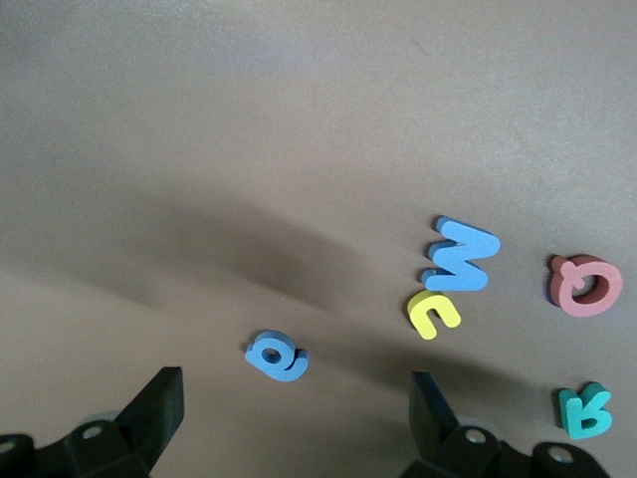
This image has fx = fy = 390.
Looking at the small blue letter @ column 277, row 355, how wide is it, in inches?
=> 1.3 in
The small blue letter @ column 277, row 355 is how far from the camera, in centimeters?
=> 22.2 cm
